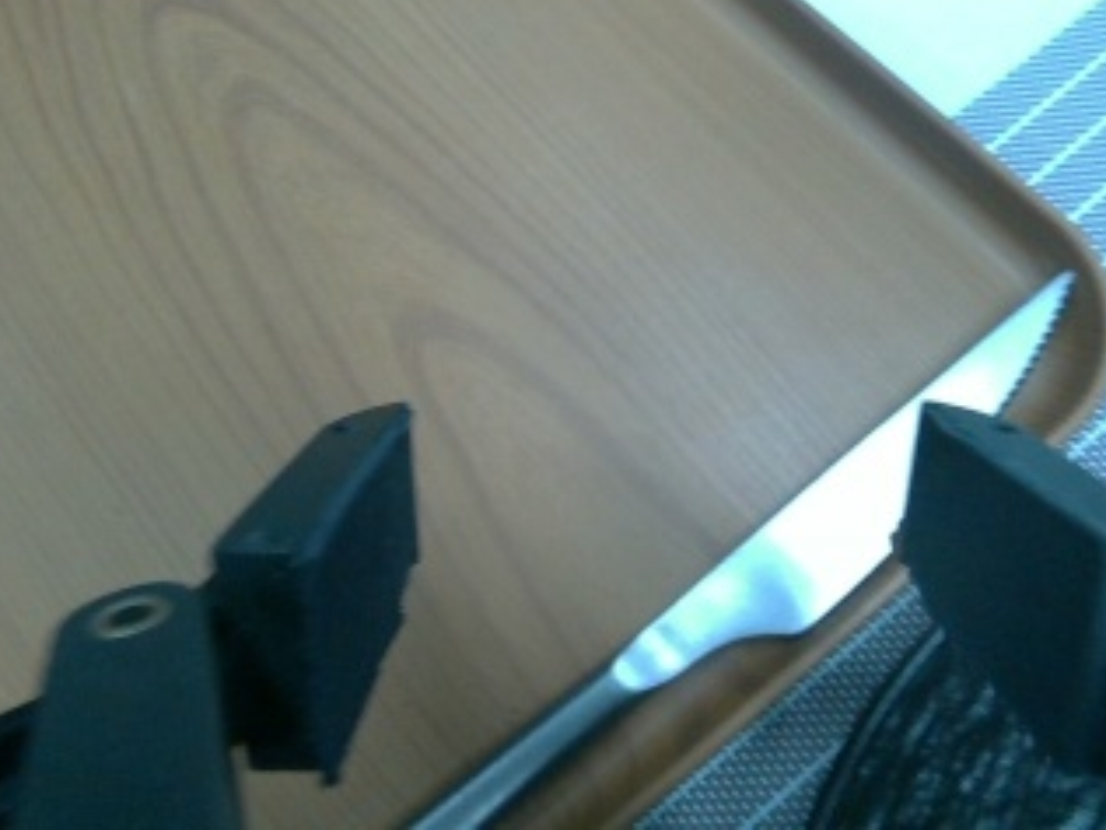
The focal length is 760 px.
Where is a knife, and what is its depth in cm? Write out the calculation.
Pixel: (796, 569)
Opposite edges: (740, 547), (808, 627)
Size in the image = sqrt((808 - 740)**2 + (627 - 547)**2) = 105 px
True size ~ 2.1 cm
Distance from the camera = focal length * true size / size in the image = 760 * 2.1 / 105 = 15.2 cm
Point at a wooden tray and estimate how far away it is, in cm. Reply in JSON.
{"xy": [589, 218], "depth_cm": 18.8}
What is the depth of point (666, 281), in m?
0.181
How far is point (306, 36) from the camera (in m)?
0.214
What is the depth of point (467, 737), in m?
0.158
